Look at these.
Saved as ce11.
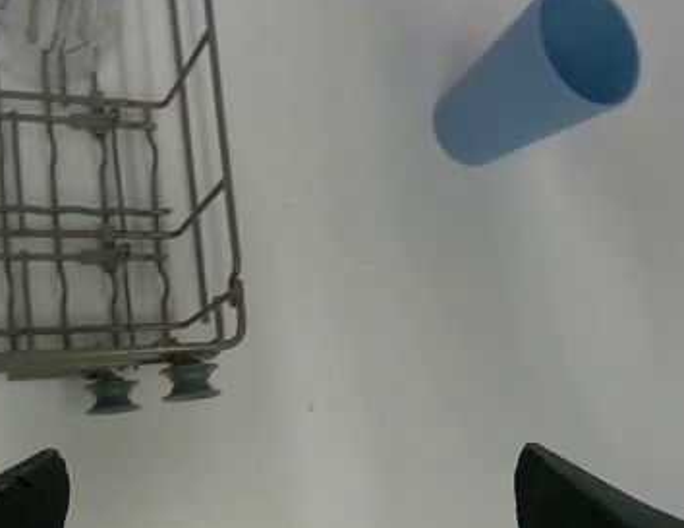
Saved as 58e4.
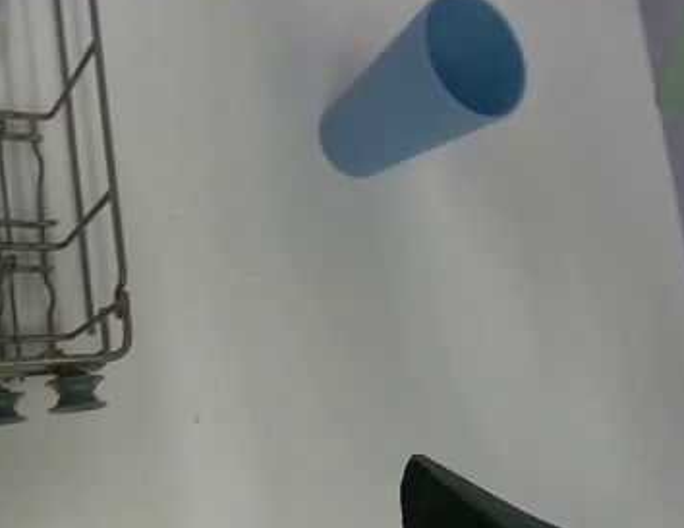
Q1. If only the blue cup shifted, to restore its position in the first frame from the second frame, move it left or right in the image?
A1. Right.

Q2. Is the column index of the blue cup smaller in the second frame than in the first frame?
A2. Yes.

